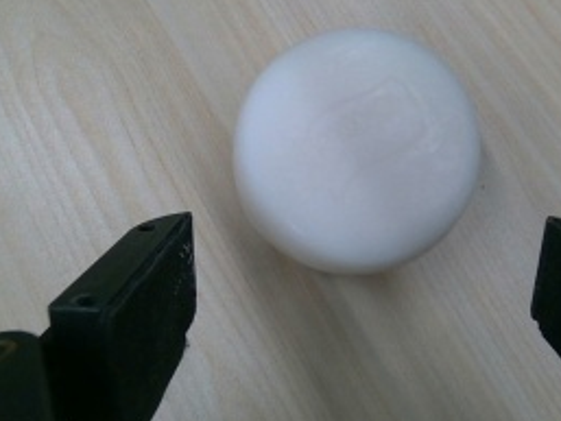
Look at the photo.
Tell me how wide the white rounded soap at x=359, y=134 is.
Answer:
Around 62 millimetres
